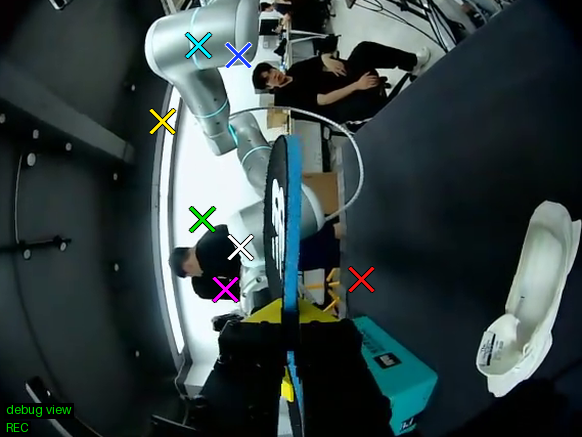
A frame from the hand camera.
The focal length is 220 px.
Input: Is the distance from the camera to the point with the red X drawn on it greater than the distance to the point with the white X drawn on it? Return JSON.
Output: {"estimate": true}
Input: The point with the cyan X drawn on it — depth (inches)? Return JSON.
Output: {"estimate_in": 8.5}
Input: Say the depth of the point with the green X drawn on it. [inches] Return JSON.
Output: {"estimate_in": 120.6}
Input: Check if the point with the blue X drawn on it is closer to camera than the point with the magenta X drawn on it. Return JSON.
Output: {"estimate": true}
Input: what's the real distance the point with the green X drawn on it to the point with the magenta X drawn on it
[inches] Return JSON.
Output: {"estimate_in": 56.5}
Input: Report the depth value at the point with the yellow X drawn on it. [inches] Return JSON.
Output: {"estimate_in": 104.0}
